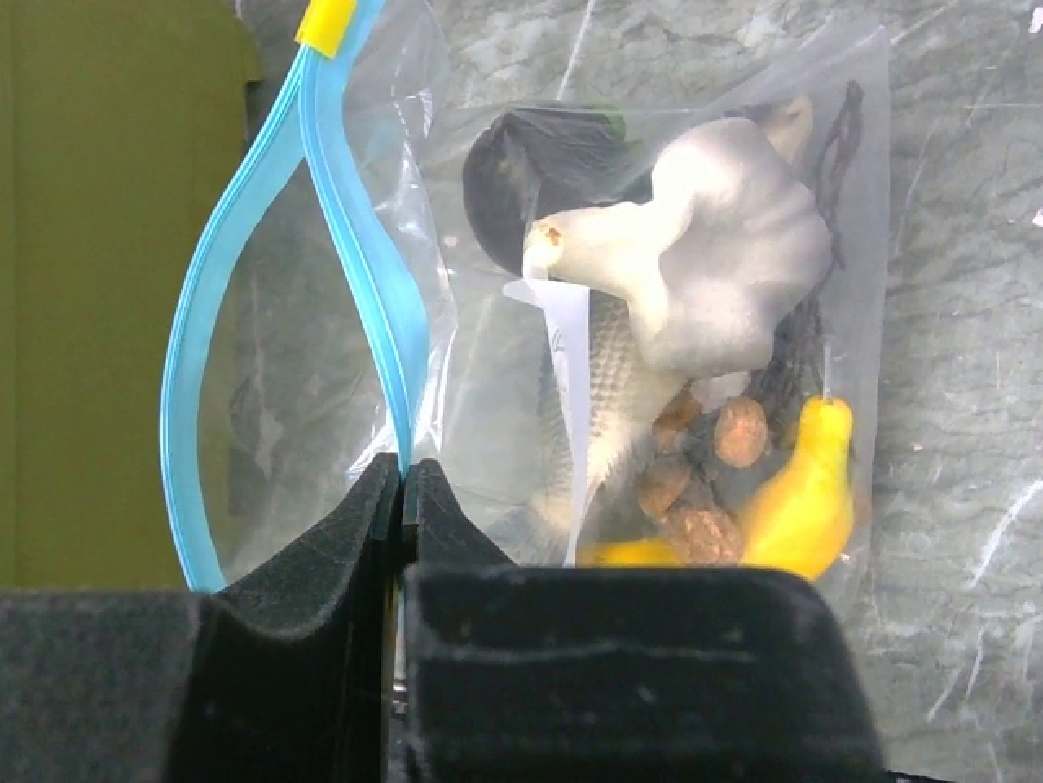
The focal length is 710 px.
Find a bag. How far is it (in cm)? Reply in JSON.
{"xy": [664, 235], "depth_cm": 20.1}
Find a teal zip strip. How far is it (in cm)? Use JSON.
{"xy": [303, 126], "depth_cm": 16.0}
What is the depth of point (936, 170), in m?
0.255
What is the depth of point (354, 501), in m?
0.119
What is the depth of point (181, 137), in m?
0.309
